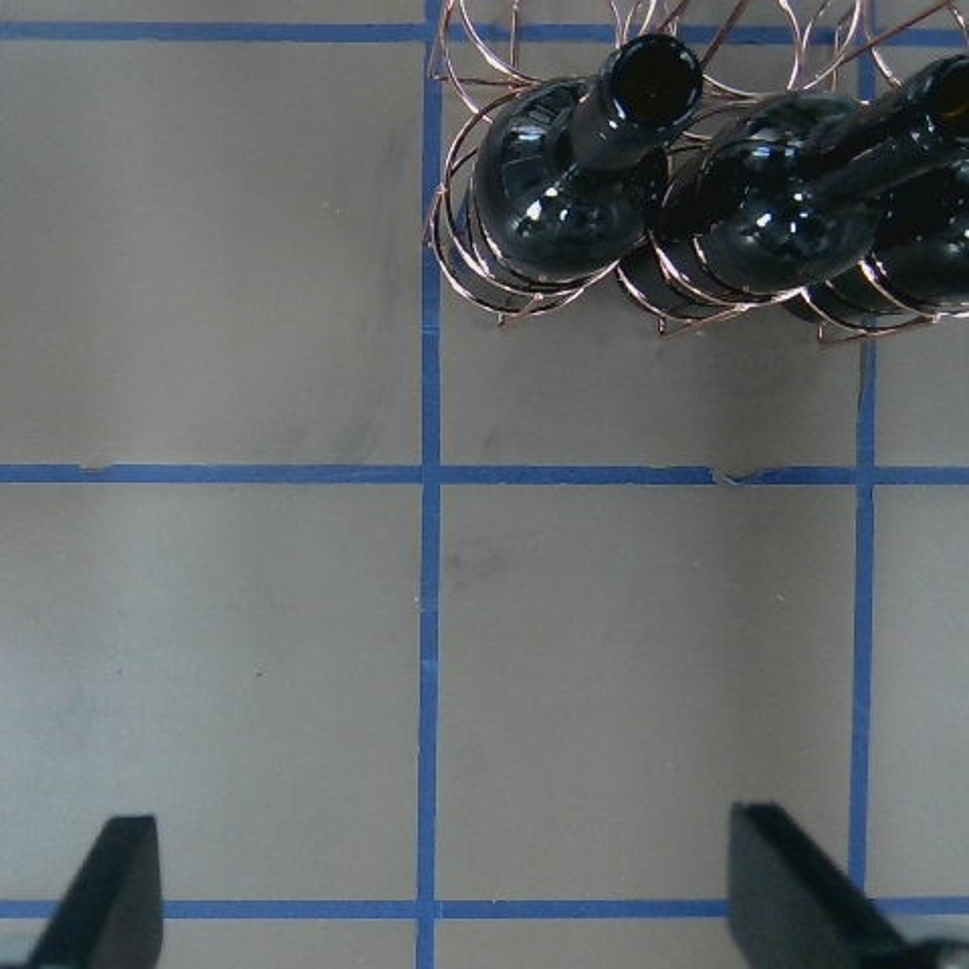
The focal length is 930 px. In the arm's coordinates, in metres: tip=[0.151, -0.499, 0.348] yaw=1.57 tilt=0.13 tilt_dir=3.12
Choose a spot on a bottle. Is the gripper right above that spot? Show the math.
Bottle: at (774, 210)
Where the gripper would land: (392, 613)
Offset right in the image ≈ 0.138 m
Offset up in the image ≈ 0.160 m
Image right, in the arm's axes = (cos(yaw), sin(yaw)) = (cos(1.57), sin(1.57)) = (0.001, 1.000)
Image up, in the arm's axes = (-sin(yaw), cos(yaw)) = (-1.000, 0.001)
Move = offset right × image right + offset up × image up = 0.138 × (0.001, 1.000) + 0.160 × (-1.000, 0.001) = (-0.160, 0.138) m
Target = tip + move = (0.151, -0.499) + (-0.160, 0.138) = (-0.009, -0.361) m
Length of the move = √((-0.160)² + 0.138²) = 0.211 m
Lined up (within 0.02 m)? 0.211 ≥ 0.02, so no
